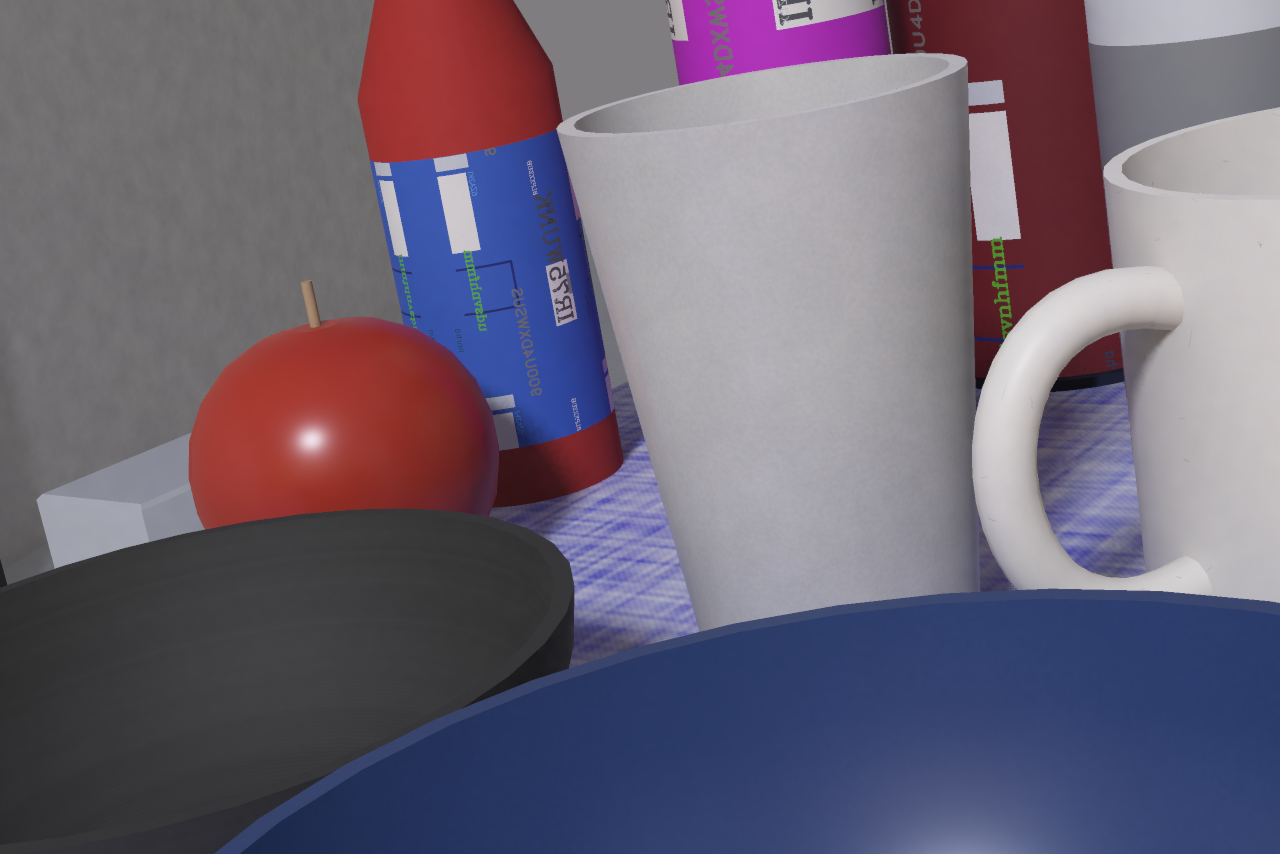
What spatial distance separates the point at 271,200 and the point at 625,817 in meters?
4.571

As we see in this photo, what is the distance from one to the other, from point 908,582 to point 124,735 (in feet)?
0.464

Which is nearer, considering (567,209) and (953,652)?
(953,652)

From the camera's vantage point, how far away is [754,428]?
326mm

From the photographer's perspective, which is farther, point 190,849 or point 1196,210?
point 1196,210

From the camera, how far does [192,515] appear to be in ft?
5.106

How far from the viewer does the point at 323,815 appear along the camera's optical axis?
212mm

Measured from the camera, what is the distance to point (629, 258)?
32.7 centimetres

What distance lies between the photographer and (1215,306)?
302 millimetres

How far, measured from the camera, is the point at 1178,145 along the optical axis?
0.354 meters

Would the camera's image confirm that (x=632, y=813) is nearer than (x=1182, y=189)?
Yes

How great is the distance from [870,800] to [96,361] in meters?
3.941

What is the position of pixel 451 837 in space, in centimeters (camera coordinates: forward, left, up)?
(22.4, 2.1, -4.7)

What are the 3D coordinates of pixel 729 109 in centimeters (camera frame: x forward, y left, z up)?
(37.2, -1.7, 6.0)

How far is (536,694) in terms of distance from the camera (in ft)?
0.755

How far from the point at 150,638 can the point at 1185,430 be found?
186 millimetres

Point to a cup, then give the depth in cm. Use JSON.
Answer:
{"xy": [796, 324], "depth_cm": 31.8}

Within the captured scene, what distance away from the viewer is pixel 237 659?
0.361m
